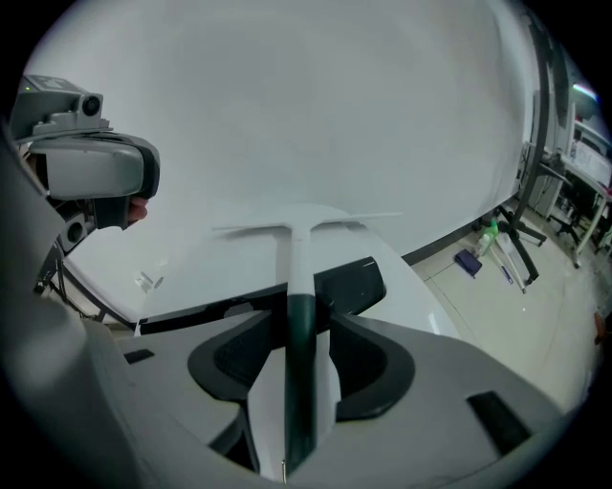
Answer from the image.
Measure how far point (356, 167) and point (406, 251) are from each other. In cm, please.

48.1 cm

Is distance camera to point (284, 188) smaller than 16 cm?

no

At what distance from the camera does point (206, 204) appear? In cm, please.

30.7 cm

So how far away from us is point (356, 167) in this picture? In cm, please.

33.0 cm

